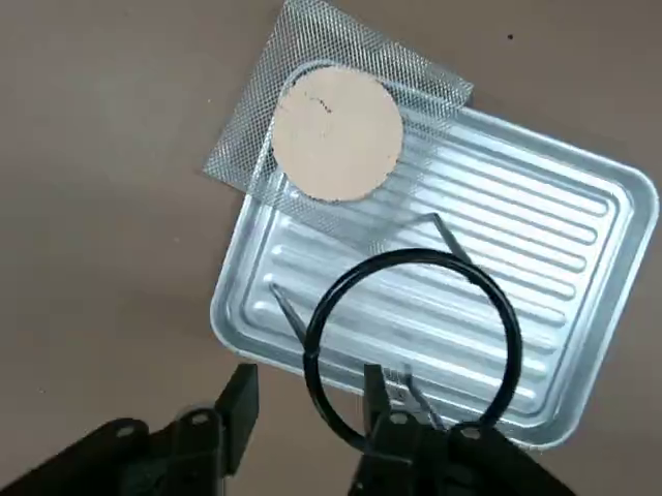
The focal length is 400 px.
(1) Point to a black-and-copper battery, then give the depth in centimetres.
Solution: Not in frame
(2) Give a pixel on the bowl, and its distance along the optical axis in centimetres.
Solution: No bowl visible
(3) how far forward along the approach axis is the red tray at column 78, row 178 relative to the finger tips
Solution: Not in frame
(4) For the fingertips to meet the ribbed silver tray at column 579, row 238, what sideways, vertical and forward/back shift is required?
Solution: Right 17.4 cm; up 4.6 cm; forward 12.5 cm
